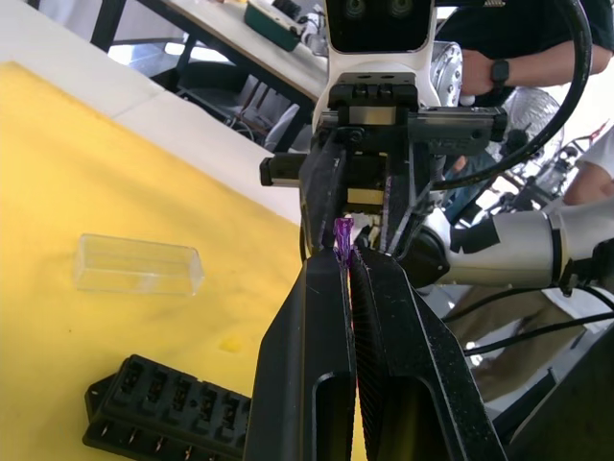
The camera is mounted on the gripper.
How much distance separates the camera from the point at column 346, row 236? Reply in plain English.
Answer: It's about 0.097 meters away.
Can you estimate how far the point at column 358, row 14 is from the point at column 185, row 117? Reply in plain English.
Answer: approx 0.519 meters
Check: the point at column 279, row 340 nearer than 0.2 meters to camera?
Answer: Yes
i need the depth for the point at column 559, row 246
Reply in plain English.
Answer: 0.312 meters from the camera.
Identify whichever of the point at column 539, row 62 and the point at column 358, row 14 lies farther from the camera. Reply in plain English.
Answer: The point at column 539, row 62, by depth.
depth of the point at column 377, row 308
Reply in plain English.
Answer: Its depth is about 0.067 meters.
